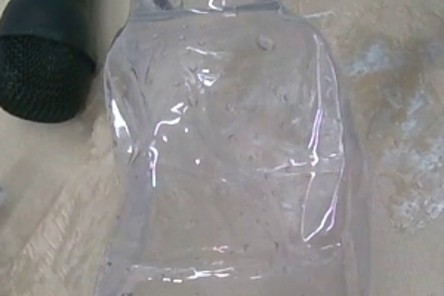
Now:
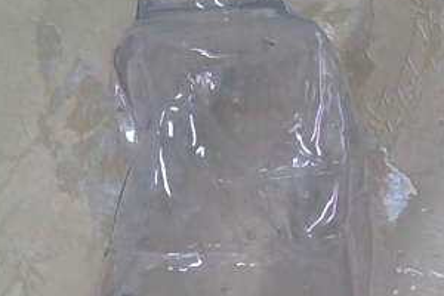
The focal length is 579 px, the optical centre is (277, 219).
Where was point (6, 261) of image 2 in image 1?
hidden
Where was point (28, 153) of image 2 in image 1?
hidden
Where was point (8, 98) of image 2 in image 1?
hidden
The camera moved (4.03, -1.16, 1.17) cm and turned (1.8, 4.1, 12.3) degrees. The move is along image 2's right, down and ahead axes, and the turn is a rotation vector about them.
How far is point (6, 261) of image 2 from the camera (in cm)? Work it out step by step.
Match in image 1: hidden, so can't triangulate
Estimated depth ≈ 27.6 cm
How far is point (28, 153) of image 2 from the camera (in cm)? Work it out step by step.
Match in image 1: hidden, so can't triangulate
Estimated depth ≈ 28.4 cm
